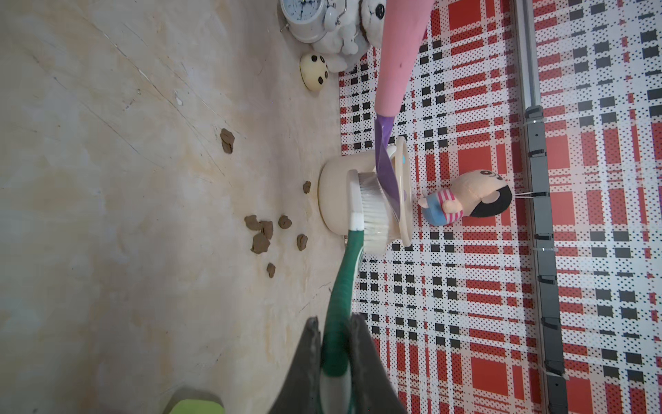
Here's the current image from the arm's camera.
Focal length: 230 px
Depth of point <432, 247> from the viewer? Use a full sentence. The depth at point <432, 247> is 61.5 cm.
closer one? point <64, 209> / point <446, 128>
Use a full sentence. Of the two, point <64, 209> and point <446, 128>, the one nearest the camera is point <64, 209>.
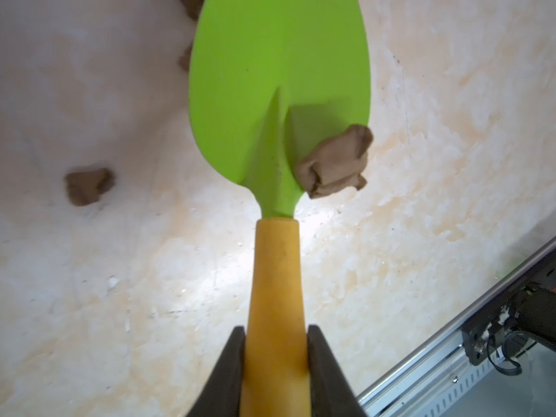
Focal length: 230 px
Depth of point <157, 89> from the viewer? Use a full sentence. The depth at point <157, 89> is 13.8 cm.
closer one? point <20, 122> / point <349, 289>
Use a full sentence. Of the two, point <20, 122> and point <349, 289>, the one nearest the camera is point <20, 122>.
